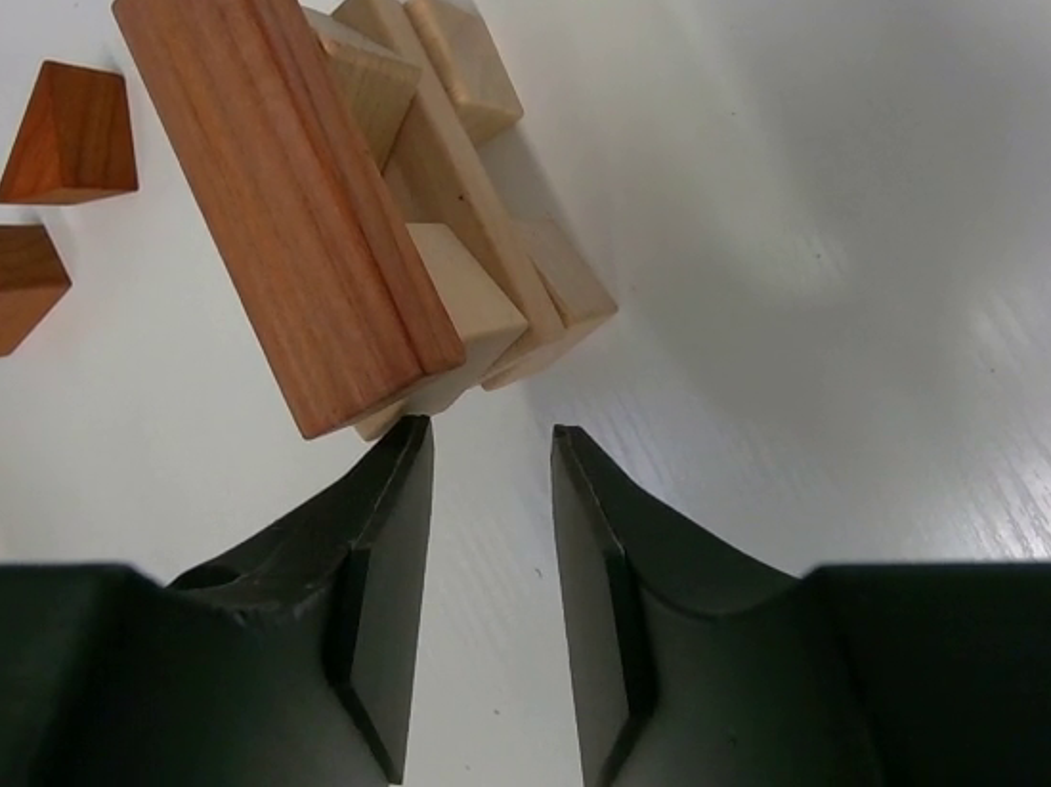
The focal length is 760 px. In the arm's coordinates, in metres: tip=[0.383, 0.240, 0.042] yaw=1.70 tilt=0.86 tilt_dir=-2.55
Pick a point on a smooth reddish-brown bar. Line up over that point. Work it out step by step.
Smooth reddish-brown bar: at (352, 323)
Spot straight below the gripper: (585, 398)
Gap right in the picture ~ -0.007 m
Gap up in the picture ~ 0.027 m
Picture right, in the arm's axes = (cos(yaw), sin(yaw)) = (cos(1.70), sin(1.70)) = (-0.129, 0.992)
Picture up, in the arm's axes = (-sin(yaw), cos(yaw)) = (-0.992, -0.129)
Move = gap right * picture right + gap up * picture up = -0.007 * (-0.129, 0.992) + 0.027 * (-0.992, -0.129) = (-0.026, -0.010) m
New position = tip + move = (0.383, 0.240) + (-0.026, -0.010) = (0.357, 0.230) m
Length of the move = sqrt((-0.026)**2 + (-0.010)**2) = 0.028 m
Lined up to begin with (within 0.02 m)? 0.028 >= 0.02, so no
